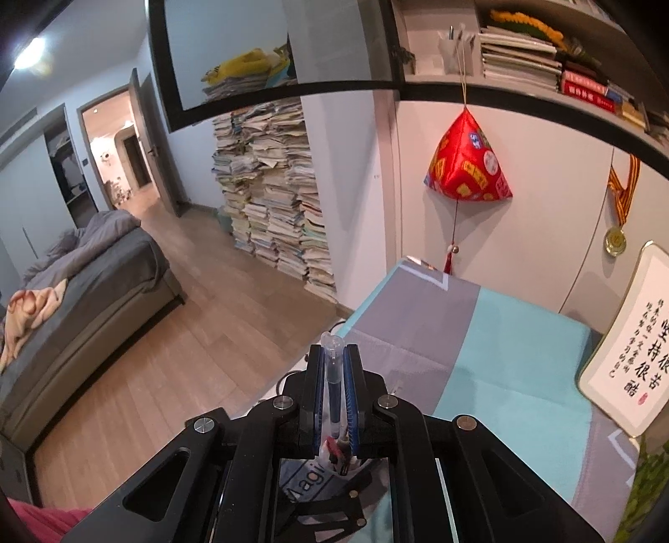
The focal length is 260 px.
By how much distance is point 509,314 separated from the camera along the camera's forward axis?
1.182 ft

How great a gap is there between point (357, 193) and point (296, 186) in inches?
14.54

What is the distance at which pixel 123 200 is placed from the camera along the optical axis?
147.59 inches

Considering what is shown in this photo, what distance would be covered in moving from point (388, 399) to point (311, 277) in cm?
115.0

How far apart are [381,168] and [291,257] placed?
78.4cm

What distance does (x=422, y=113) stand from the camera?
46.6cm

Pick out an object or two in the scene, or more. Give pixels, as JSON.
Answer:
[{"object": "cup", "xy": [338, 459]}]

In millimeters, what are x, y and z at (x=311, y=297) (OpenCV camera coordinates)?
(-102, 59, 1223)

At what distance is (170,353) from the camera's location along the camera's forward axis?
3.461 feet

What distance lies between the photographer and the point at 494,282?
0.604 metres

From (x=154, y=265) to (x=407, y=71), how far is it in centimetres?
133.0

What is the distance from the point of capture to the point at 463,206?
1.801 ft

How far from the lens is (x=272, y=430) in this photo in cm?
6.5

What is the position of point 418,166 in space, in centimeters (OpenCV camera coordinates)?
(21.1, -29.4, 56.3)

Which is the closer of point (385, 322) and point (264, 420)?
point (264, 420)

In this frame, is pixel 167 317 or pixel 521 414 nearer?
pixel 521 414

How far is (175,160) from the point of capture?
238.9 cm

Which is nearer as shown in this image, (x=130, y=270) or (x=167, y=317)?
(x=130, y=270)
